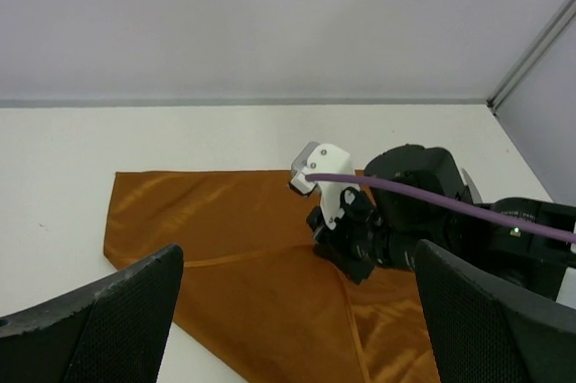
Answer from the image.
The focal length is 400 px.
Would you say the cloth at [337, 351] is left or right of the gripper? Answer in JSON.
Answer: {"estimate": "right"}
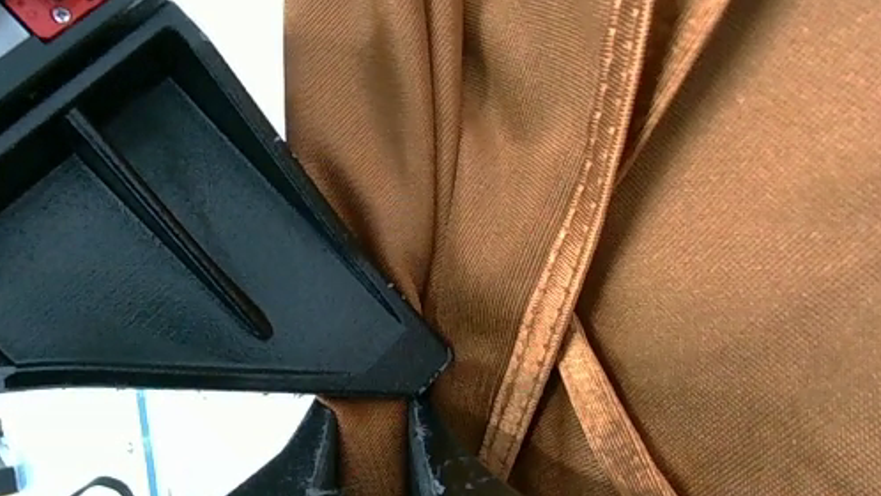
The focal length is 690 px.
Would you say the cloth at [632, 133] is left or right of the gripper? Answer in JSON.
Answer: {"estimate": "right"}
